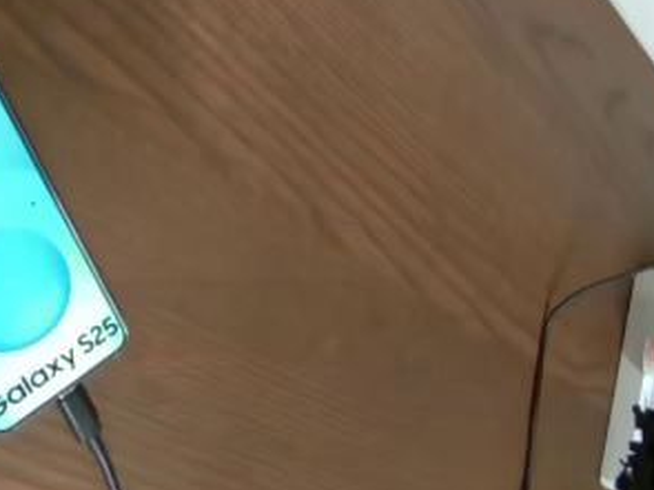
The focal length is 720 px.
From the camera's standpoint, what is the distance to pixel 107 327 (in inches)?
12.39

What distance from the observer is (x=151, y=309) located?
0.340 metres

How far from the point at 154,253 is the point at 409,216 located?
18.9 cm

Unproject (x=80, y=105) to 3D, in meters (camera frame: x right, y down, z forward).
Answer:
(-0.109, -0.062, 0.312)

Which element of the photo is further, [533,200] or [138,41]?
[533,200]

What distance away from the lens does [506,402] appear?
0.554 metres

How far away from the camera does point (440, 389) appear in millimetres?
496

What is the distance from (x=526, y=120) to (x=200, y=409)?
13.85 inches

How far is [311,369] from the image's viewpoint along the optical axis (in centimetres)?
41.3

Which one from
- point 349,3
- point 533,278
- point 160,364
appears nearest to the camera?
point 160,364

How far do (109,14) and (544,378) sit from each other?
1.443ft

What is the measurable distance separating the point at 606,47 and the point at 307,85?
1.260 feet

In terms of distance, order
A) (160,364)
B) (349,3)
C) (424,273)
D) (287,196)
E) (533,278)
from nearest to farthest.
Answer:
(160,364) → (287,196) → (349,3) → (424,273) → (533,278)

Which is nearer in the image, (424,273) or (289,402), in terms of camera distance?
(289,402)

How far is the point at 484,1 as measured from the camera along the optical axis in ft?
1.731

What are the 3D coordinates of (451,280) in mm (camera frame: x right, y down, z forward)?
(85, 24, 503)

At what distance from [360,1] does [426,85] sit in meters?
0.078

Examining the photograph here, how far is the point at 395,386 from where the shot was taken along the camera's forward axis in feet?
1.525

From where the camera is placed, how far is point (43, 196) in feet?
0.957

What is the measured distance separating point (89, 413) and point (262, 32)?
21.2cm

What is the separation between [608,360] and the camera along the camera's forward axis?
0.671 m

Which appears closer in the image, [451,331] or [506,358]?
[451,331]

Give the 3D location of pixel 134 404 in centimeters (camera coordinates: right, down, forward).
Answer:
(-9.0, 7.4, 33.5)
